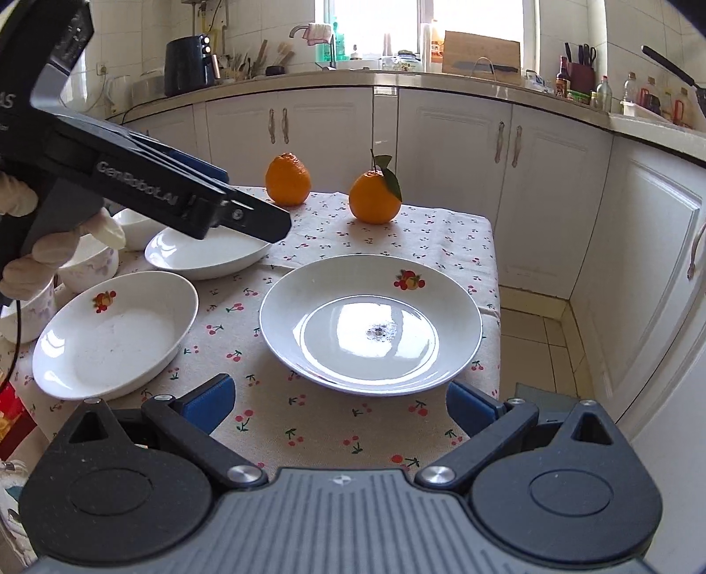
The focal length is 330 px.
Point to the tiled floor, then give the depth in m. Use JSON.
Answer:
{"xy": [538, 345], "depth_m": 1.036}

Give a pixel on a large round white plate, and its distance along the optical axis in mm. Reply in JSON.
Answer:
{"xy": [370, 324], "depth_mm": 290}

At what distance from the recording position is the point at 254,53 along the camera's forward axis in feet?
4.46

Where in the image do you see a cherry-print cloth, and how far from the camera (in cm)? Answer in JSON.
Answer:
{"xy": [335, 424], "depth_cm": 21.2}

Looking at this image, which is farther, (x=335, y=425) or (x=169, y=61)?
(x=169, y=61)

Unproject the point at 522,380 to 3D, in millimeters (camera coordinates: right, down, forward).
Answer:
(572, 245, 914)

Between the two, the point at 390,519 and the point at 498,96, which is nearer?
the point at 390,519

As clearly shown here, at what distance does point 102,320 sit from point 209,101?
127.1 cm

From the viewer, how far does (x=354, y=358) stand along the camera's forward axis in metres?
0.26

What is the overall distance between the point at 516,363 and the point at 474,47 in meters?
1.33

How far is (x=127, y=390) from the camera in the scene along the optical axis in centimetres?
19.7

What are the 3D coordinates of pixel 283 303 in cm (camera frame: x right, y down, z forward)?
(-5.1, 0.0, 28.5)

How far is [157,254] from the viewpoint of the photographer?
37.1 centimetres

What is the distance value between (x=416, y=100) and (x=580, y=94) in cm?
74.9

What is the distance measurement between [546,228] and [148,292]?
1.18 m

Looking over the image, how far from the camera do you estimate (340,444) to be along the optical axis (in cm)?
19.9

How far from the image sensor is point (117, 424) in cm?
6.8

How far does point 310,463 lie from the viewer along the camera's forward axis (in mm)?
187

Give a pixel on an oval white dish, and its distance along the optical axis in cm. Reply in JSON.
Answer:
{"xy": [117, 333], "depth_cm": 27.3}

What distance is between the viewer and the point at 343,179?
117.6cm

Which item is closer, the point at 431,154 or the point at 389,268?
the point at 389,268
